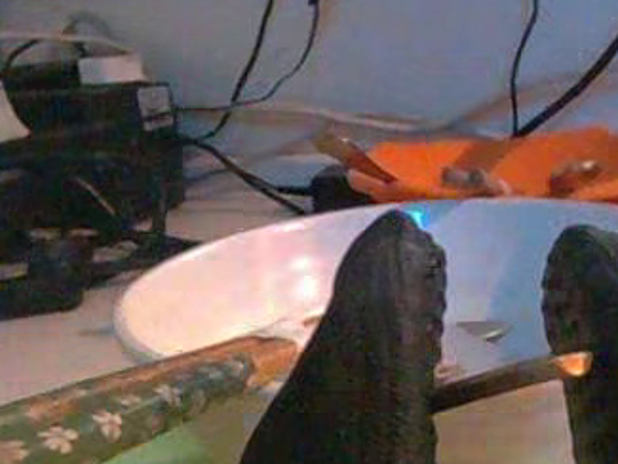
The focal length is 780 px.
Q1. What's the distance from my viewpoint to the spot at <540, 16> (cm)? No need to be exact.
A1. Approx. 53 cm

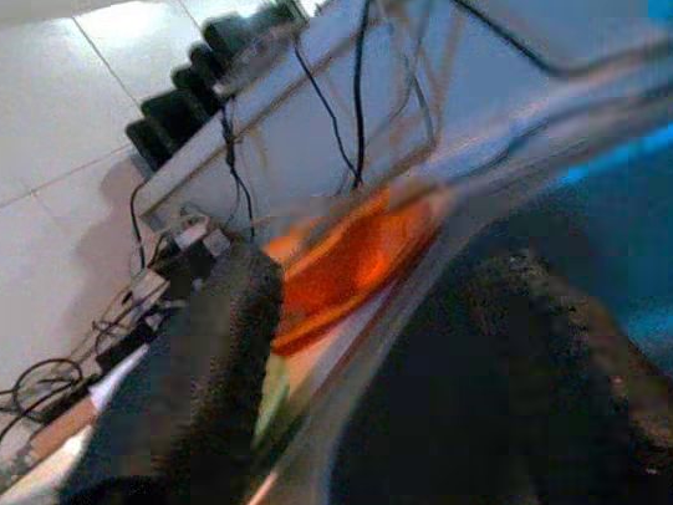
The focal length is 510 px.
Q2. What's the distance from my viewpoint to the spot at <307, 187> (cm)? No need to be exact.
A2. Approx. 67 cm

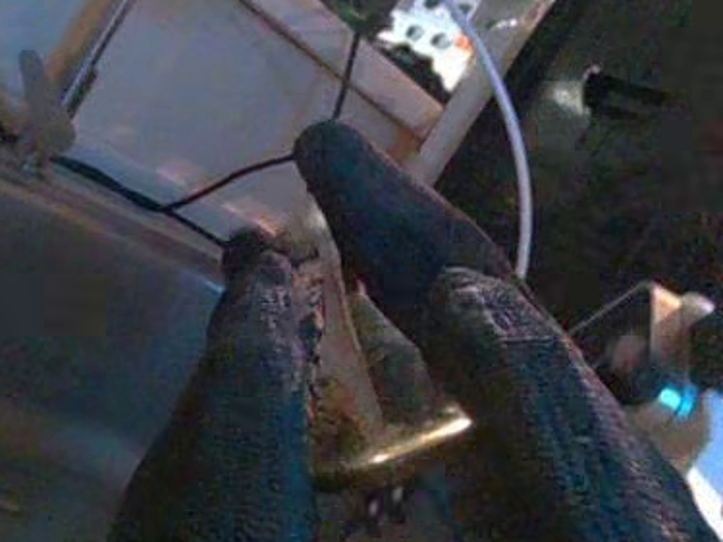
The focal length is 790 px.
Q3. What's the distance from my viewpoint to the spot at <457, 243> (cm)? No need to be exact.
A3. Approx. 13 cm

